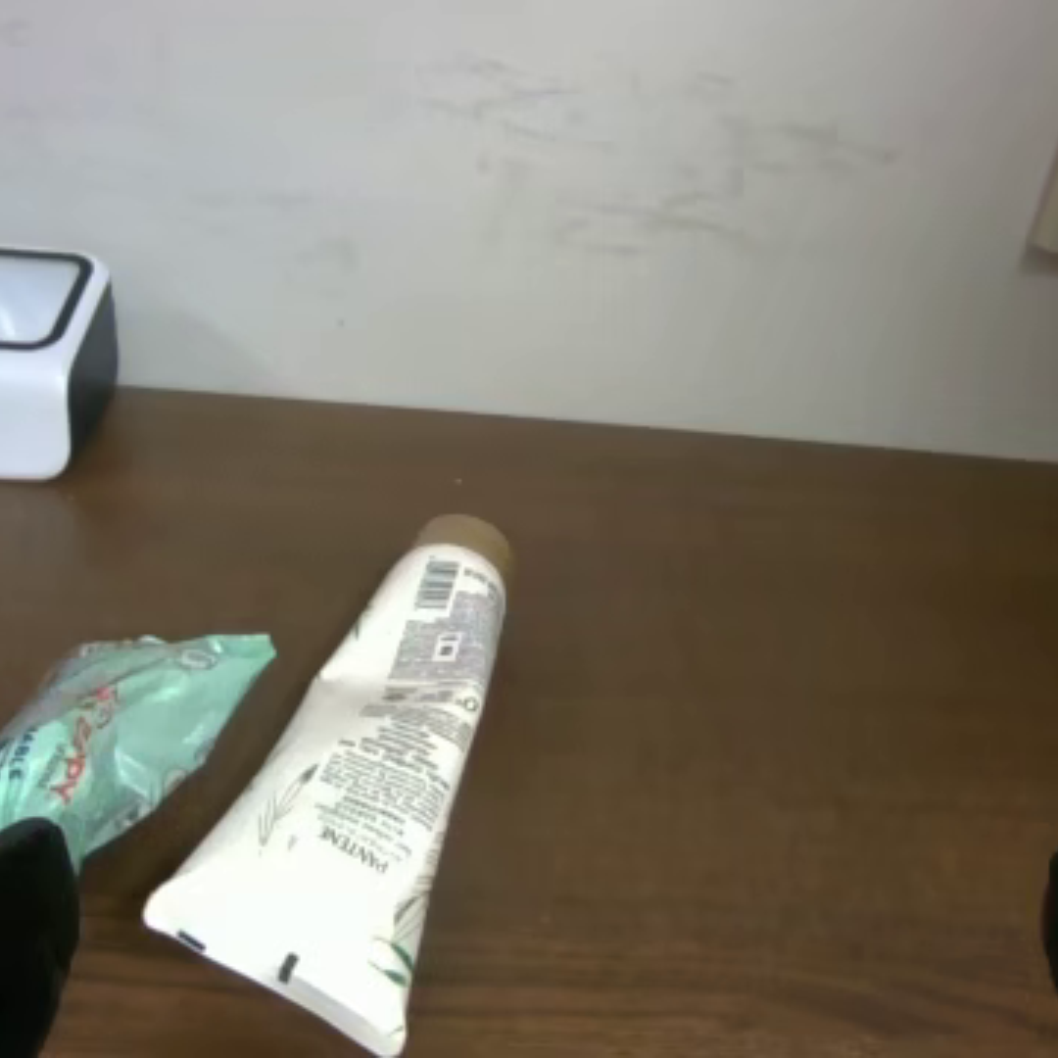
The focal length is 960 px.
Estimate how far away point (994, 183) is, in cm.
59.5
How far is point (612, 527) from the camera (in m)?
0.519
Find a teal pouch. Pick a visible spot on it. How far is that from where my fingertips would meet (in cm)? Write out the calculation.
Where the fingertips would meet: at (544, 875), depth ≈ 9.5 cm
Teal pouch: at (107, 739), depth ≈ 28.5 cm
Forward = object depth - fingertip depth = 28.5 - 9.5 = 19.0 cm
Right of the fingertips ≈ -13.2 cm
Down from the fingertips ≈ 2.9 cm
Total distance = sqrt(forward^2 + right^2 + down^2) = sqrt(19.0^2 + (-13.2)^2 + 2.9^2) = 23.3 cm
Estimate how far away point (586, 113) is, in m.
0.559
